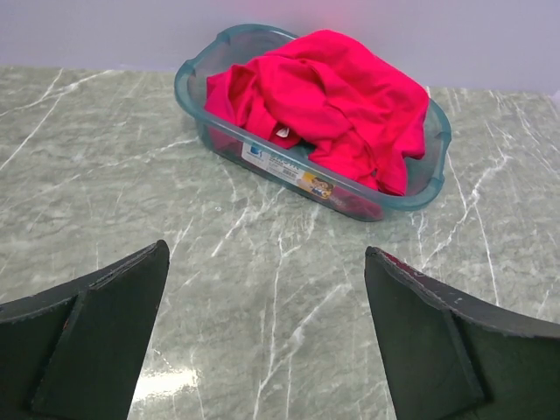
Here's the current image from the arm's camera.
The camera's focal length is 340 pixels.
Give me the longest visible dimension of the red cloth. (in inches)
10.7 in.
